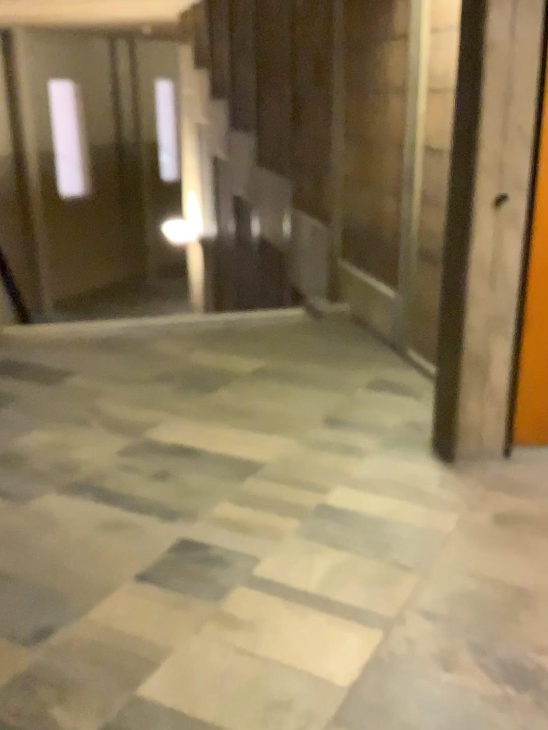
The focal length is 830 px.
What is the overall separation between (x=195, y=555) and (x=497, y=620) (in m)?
0.90

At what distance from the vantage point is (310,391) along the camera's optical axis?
391cm

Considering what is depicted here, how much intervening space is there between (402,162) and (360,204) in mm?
483

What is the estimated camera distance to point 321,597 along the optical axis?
91.9 inches

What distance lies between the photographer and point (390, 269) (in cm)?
448

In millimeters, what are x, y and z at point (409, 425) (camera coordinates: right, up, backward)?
(571, -255, -3504)

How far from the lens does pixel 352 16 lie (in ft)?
14.8

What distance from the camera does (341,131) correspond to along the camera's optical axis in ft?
15.7

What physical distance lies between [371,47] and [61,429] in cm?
254

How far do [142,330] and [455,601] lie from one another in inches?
120

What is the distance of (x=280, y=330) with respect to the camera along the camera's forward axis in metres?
4.88

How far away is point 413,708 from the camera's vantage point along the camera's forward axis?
1.92 m

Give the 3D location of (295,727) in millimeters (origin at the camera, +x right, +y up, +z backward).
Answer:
(48, -818, -1864)

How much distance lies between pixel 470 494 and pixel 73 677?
1530mm

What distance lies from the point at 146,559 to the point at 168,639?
0.41 m

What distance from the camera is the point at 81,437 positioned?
3.43 metres

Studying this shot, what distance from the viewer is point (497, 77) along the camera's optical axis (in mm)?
2777

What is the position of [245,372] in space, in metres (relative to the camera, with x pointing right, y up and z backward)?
(-0.14, -0.04, -4.18)
